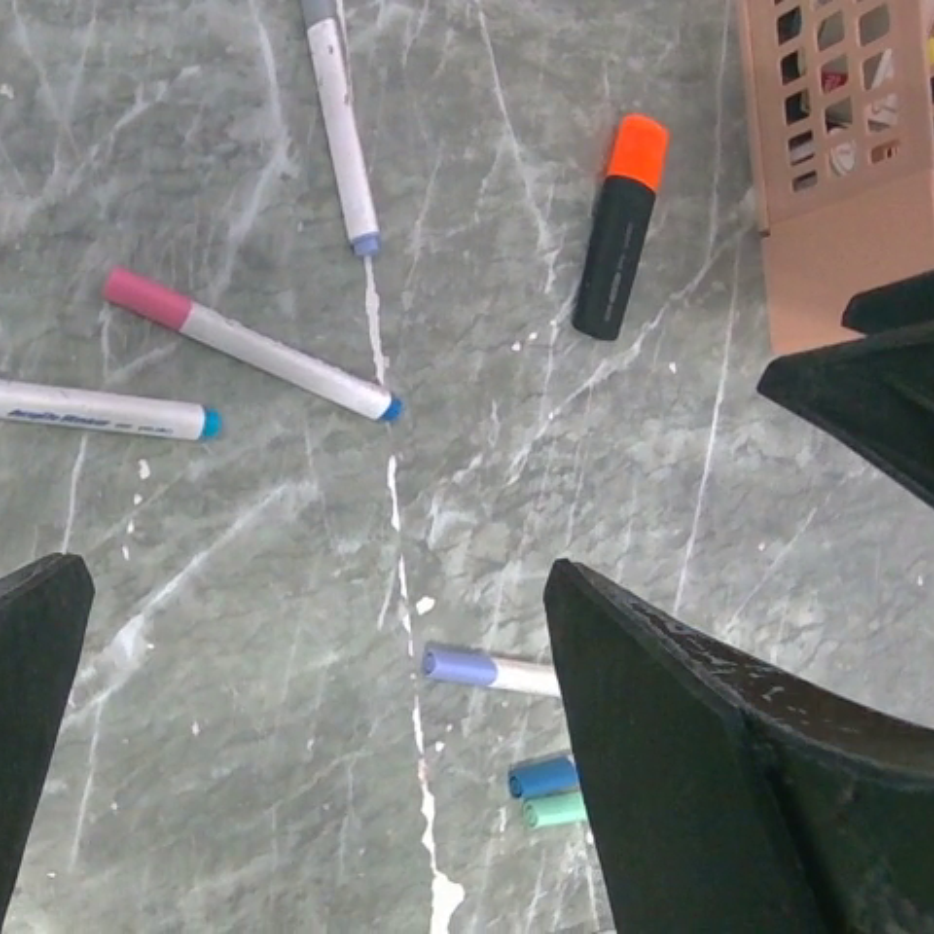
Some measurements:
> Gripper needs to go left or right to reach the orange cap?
Right
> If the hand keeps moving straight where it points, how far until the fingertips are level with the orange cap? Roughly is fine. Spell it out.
Twenty-nine centimetres
